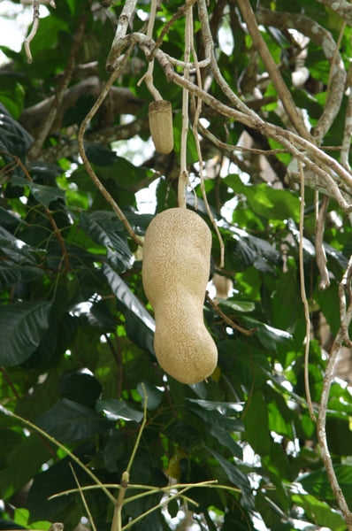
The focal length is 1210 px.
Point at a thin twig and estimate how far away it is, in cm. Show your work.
Location: (304, 301)
Edge pixels: (301, 163), (313, 419)
Span in pixels = sqrt((313 - 301)**2 + (419 - 163)**2) = 256 px
Physical span ~ 39.3 cm
Depth = focal length * physical span / span in pixels = 1210 * 39.3 / 256 = 185.8 cm
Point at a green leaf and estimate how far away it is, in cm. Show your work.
Location: (132, 311)
Edge pixels: (106, 264), (153, 353)
Span in pixels = sqrt((153 - 106)**2 + (353 - 264)**2) = 101 px
Physical span ~ 20.7 cm
Depth = focal length * physical span / span in pixels = 1210 * 20.7 / 101 = 248.0 cm
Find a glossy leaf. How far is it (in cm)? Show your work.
Location: (72, 421)
Edge pixels: (37, 419), (110, 424)
Span in pixels = sqrt((110 - 37)**2 + (424 - 419)**2) = 73 px
Physical span ~ 14.6 cm
Depth = focal length * physical span / span in pixels = 1210 * 14.6 / 73 = 242.0 cm
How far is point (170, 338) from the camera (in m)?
1.748
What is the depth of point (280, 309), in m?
3.109
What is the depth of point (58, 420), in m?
2.412
